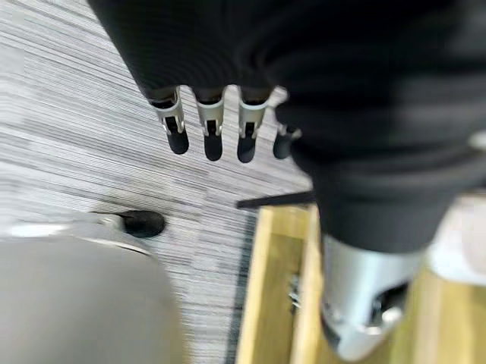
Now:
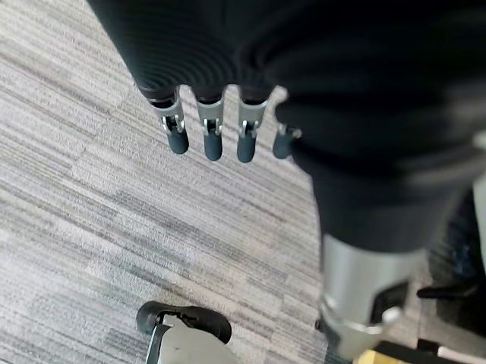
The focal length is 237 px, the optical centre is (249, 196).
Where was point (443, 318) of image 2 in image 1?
hidden
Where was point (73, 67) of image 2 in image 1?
out of view
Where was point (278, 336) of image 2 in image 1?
[205, 218]
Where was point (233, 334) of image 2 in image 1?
[167, 223]
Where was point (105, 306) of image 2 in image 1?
[48, 221]
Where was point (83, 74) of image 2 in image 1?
out of view
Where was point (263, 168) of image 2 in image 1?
hidden
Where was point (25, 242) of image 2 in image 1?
out of view
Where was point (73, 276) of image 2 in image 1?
[7, 202]
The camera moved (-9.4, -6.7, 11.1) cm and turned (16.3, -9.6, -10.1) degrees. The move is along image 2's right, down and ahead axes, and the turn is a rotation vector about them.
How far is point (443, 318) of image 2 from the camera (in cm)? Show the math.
In image 1: hidden, so can't triangulate
Estimated depth ~ 62.2 cm
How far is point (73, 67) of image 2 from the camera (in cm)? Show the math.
In image 1: out of view, so can't triangulate
Estimated depth ~ 53.0 cm
